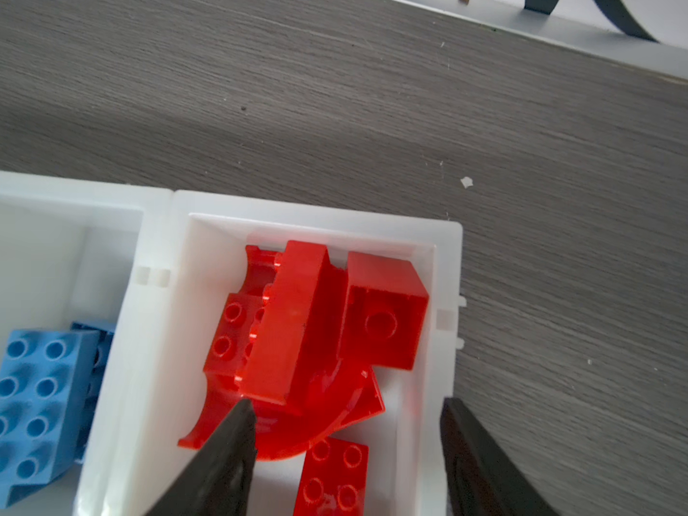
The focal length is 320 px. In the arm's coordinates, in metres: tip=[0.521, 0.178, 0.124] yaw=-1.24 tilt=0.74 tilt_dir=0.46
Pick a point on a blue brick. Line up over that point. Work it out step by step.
Blue brick: at (28, 444)
Where the gripper would land: (361, 381)
Error right in the picture ≈ -0.154 m
Error up in the picture ≈ -0.026 m
Picture right, in the arm's axes = (cos(yaw), sin(yaw)) = (cos(-1.24), sin(-1.24)) = (0.325, -0.946)
Picture up, in the arm's axes = (-sin(yaw), cos(yaw)) = (0.946, 0.325)
Move = error right * picture right + error up * picture up = -0.154 * (0.325, -0.946) + (-0.026) * (0.946, 0.325) = (-0.075, 0.137) m
Goal = tip + move = (0.521, 0.178) + (-0.075, 0.137) = (0.446, 0.315) m
Distance to move = sqrt((-0.075)^2 + 0.137^2) = 0.156 m
Lined up to begin with (within 0.02 m)? 0.156 >= 0.02, so no
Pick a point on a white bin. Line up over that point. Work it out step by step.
White bin: at (31, 251)
Where the gripper would land: (361, 381)
Error right in the picture ≈ -0.188 m
Error up in the picture ≈ 0.061 m
Picture right, in the arm's axes = (cos(yaw), sin(yaw)) = (cos(-1.24), sin(-1.24)) = (0.325, -0.946)
Picture up, in the arm's axes = (-sin(yaw), cos(yaw)) = (0.946, 0.325)
Move = error right * picture right + error up * picture up = -0.188 * (0.325, -0.946) + 0.061 * (0.946, 0.325) = (-0.003, 0.198) m
Goal = tip + move = (0.521, 0.178) + (-0.003, 0.198) = (0.518, 0.376) m
Distance to move = sqrt((-0.003)^2 + 0.198^2) = 0.198 m
Lined up to begin with (within 0.02 m)? 0.198 >= 0.02, so no
